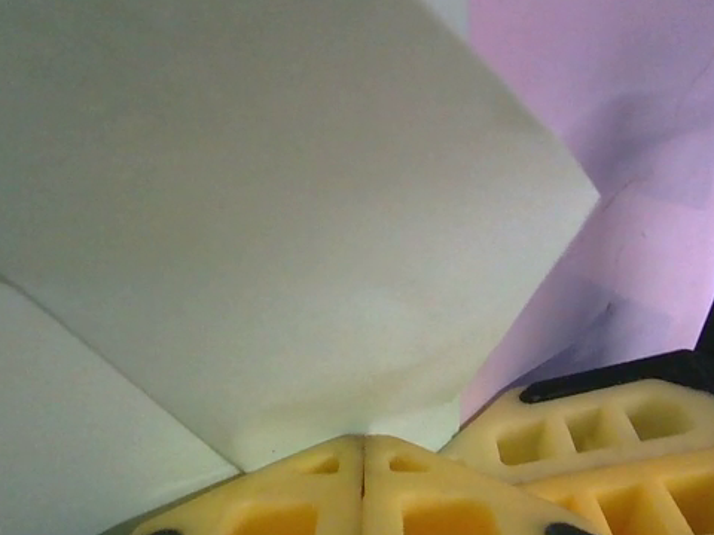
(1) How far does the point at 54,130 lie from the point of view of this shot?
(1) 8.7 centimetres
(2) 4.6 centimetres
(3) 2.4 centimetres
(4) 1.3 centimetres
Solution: 2
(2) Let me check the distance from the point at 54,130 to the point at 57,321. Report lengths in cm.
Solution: 1.8 centimetres
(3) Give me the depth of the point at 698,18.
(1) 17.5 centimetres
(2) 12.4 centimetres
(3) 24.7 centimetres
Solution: 2
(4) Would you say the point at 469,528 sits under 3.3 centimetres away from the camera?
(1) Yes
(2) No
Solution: 2
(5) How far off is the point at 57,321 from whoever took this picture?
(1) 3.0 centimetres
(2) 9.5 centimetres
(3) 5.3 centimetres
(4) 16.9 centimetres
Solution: 3
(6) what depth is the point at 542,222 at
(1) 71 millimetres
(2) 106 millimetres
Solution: 2
